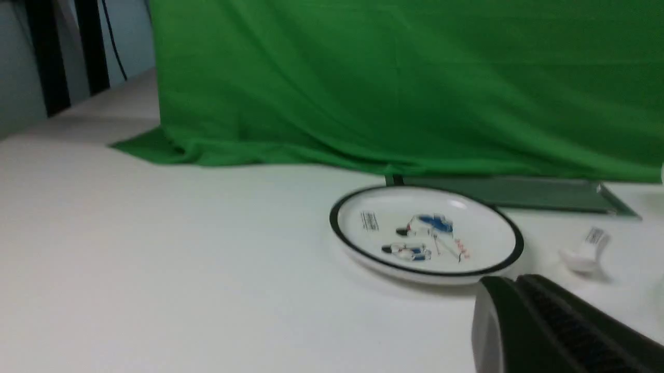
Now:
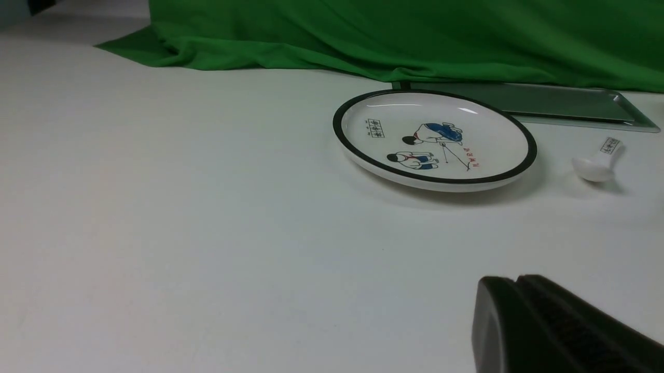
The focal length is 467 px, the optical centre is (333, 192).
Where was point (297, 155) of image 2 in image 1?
[295, 248]
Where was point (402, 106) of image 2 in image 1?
[395, 200]
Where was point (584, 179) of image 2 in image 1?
[571, 269]
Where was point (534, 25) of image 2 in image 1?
[514, 124]
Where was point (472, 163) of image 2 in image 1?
[463, 255]
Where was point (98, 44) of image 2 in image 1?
[111, 144]
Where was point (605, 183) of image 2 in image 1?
[592, 273]
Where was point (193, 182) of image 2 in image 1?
[195, 277]
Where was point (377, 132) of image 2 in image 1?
[372, 224]
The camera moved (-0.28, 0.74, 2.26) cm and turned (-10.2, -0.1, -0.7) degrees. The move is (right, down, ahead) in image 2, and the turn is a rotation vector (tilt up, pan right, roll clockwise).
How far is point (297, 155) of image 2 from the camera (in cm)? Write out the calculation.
In image 1: (295, 248)
Lens distortion: small
Corrected for the turn = (295, 248) rotated by (10.2, 0.1, 0.7) degrees = (296, 164)
Parallax in y = 164 - 155 = 9 px, too small to triangulate
Estimated depth ~ 43.8 cm
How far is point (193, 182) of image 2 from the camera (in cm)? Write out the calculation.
In image 1: (195, 277)
Lens distortion: small
Corrected for the turn = (195, 277) rotated by (10.2, 0.1, 0.7) degrees = (198, 191)
Parallax in y = 191 - 182 = 9 px, too small to triangulate
Estimated depth ~ 39.1 cm
